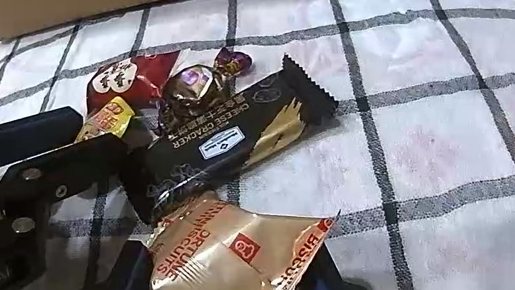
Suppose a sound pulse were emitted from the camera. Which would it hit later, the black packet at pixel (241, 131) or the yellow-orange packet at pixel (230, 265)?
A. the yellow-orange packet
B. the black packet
B
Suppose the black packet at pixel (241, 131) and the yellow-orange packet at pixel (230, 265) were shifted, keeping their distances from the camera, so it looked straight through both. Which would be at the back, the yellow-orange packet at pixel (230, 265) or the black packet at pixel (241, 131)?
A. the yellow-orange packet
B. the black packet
B
